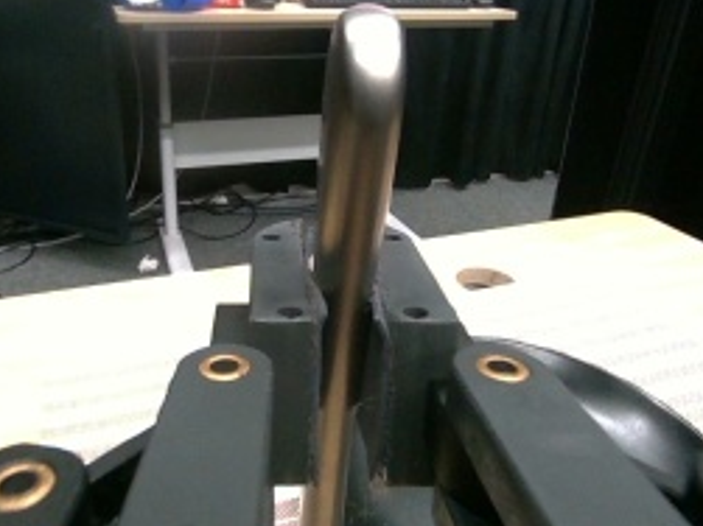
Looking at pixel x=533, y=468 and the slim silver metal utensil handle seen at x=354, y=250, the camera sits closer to pixel x=533, y=468.
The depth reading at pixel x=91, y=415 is 35 centimeters.
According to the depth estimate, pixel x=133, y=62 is 167 centimeters from the camera.
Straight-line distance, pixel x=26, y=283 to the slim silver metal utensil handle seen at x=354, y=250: 173 centimeters.
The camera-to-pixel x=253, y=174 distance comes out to 216 centimeters.
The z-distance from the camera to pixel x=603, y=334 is 48 centimeters.
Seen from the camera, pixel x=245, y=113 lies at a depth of 190 centimeters.
